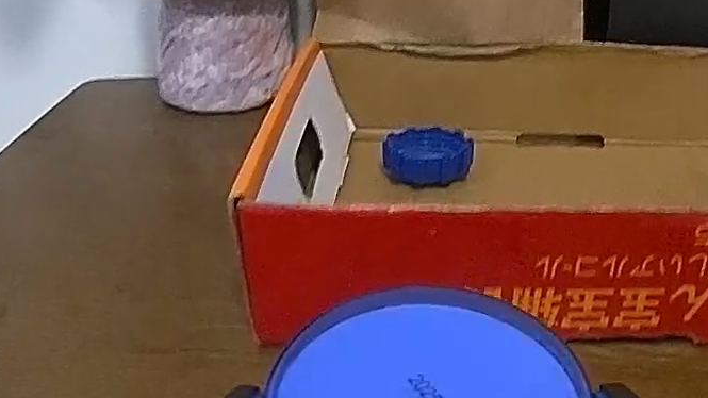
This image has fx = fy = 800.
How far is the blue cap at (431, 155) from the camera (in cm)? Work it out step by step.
Real size ≈ 5.3 cm
Edges: (382, 155), (473, 155)
Size in the image = 473 − 382 = 91 px
Depth = focal length × real size ÷ size in the image = 800 × 5.3 ÷ 91 = 46.6 cm
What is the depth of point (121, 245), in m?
0.412
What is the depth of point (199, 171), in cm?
49.4
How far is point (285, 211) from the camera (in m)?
0.301
